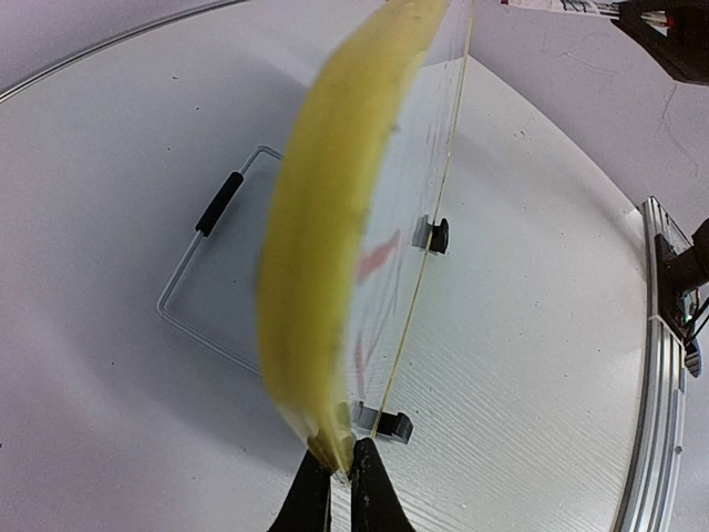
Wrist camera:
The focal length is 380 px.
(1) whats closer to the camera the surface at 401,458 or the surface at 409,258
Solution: The surface at 401,458 is the nearer one.
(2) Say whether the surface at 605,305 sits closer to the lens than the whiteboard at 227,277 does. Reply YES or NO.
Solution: NO.
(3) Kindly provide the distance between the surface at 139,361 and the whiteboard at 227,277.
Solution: Looks like 7.9 centimeters.
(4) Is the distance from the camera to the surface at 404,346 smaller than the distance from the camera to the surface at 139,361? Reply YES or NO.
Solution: NO.
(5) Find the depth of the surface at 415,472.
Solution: Looks like 21.4 centimeters.
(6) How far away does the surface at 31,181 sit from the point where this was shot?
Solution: The surface at 31,181 sits about 21.3 centimeters away.
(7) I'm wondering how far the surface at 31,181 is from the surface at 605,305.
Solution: Looks like 57.5 centimeters.
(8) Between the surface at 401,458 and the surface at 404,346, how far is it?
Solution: It comes to 7.8 centimeters.
